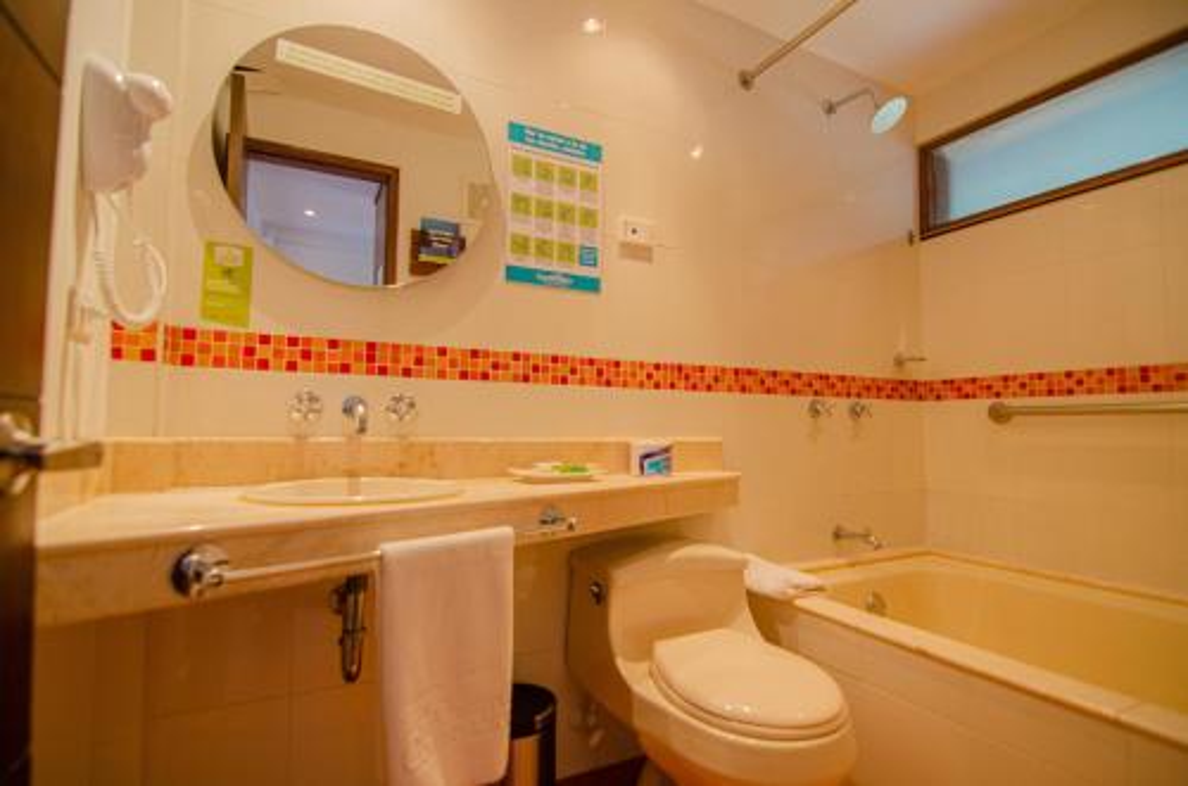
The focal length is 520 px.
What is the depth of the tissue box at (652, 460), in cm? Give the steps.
Edges: (631, 458), (672, 458)
Real size ≈ 12.2 cm
Size in the image = 672 - 631 = 41 px
Distance = focal length × real size / size in the image = 520 × 12.2 / 41 = 154.7 cm
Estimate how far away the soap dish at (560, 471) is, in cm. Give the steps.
Edges: (508, 472), (600, 472)
Real size ≈ 23.7 cm
Size in the image = 600 - 508 = 92 px
Distance = focal length × real size / size in the image = 520 × 23.7 / 92 = 134.0 cm
